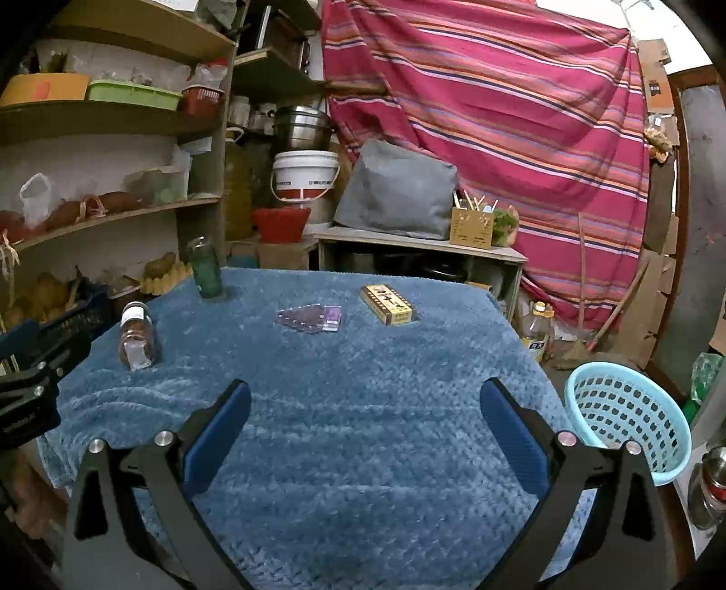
the spot at pixel [404, 162] distance to camera (centimeters) = 93
the spot at pixel [288, 476] distance to camera (centimeters) = 18
the spot at pixel [362, 125] distance to camera (centimeters) = 116
the spot at pixel [483, 423] distance to camera (centimeters) = 24
